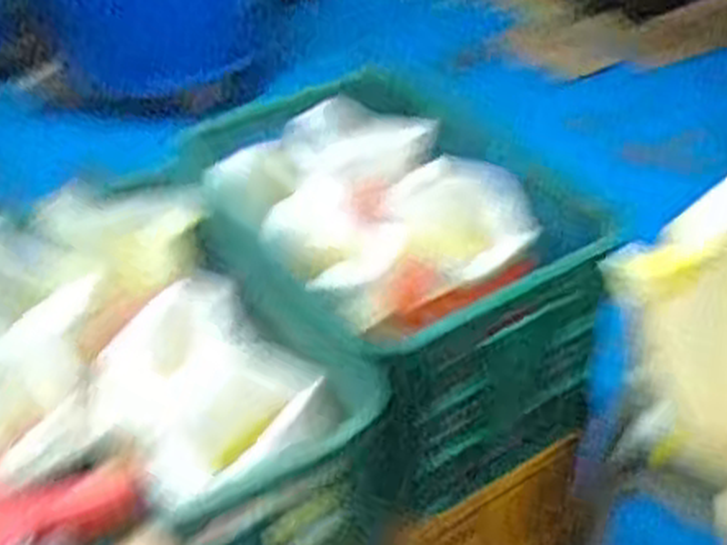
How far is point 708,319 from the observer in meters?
0.53

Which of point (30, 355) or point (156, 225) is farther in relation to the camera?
point (156, 225)

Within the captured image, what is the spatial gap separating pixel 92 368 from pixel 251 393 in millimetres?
199

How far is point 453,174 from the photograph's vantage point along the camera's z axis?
1145 millimetres

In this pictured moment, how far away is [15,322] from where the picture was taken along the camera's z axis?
104.3 cm

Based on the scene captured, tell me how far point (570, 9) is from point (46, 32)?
144.9 cm

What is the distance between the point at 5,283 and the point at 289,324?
13.04 inches

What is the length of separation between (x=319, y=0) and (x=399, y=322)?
1.84 m

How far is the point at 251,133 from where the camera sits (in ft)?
4.37

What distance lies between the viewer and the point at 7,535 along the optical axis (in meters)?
0.73

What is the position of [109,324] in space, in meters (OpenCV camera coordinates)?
(-0.285, 0.058, 1.072)

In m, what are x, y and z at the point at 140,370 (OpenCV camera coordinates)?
(-0.241, 0.105, 1.031)

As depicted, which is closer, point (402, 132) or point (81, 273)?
point (81, 273)

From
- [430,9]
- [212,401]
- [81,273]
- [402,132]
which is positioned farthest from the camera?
[430,9]

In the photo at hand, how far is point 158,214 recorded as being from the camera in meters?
1.16

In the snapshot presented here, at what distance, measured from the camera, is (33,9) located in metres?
2.12

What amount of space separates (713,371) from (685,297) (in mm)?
50

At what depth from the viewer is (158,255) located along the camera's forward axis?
3.702 feet

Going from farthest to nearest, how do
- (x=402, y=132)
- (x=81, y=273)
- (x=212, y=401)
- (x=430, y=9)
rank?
(x=430, y=9)
(x=402, y=132)
(x=81, y=273)
(x=212, y=401)

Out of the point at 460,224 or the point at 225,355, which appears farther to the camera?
the point at 460,224

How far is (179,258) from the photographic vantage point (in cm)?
112.7

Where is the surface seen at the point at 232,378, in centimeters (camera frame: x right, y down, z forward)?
(-13.6, 11.0, 98.8)

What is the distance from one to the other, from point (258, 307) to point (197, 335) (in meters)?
0.07
